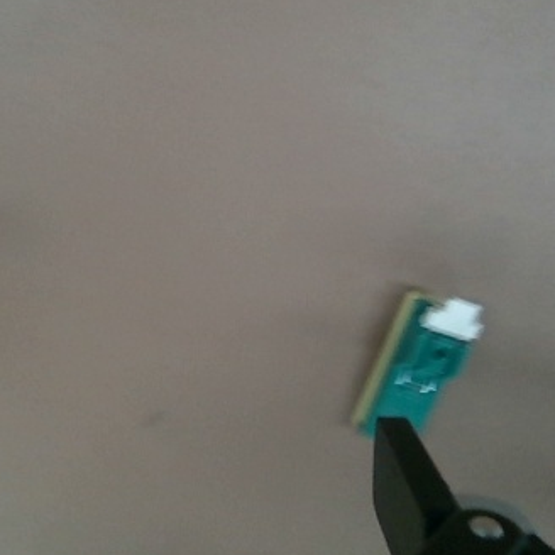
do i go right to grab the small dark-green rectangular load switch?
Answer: Yes.
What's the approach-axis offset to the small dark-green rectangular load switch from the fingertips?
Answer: Roughly 33.0 cm.
